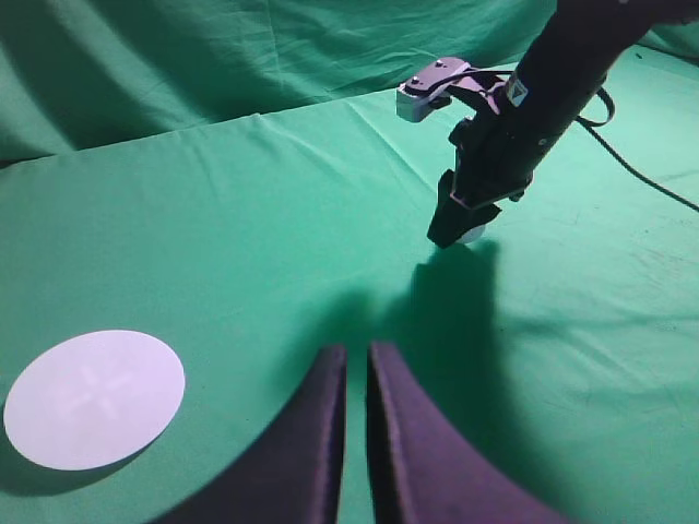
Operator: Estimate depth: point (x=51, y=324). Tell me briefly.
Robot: Point (x=51, y=324) sits about 45.0cm away.
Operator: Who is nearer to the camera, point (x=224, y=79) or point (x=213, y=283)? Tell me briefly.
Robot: The nearer one is point (x=213, y=283).
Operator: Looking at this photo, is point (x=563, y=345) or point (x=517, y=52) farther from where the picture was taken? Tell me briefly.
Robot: My answer is point (x=517, y=52).
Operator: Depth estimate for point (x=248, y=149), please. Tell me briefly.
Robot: Its depth is about 67.5cm.
